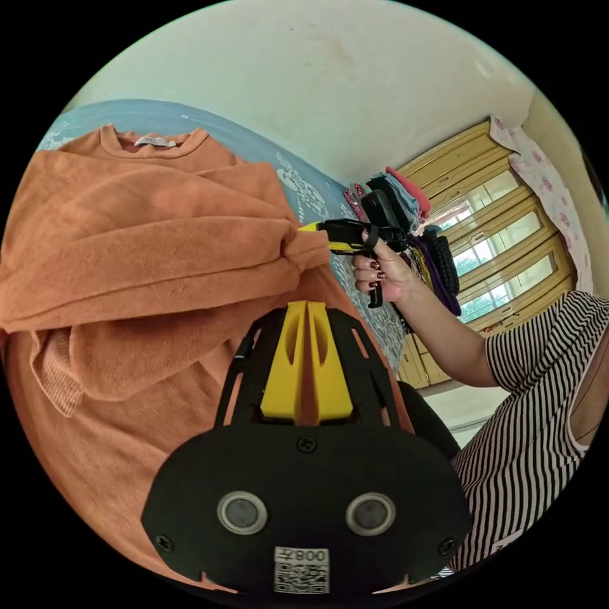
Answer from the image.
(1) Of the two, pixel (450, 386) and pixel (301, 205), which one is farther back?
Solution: pixel (450, 386)
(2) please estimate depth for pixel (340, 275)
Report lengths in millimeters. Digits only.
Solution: 607
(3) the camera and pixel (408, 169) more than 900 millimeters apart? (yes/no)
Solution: Yes
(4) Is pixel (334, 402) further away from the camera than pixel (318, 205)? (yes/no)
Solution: No
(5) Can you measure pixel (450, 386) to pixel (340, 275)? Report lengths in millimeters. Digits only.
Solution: 2369
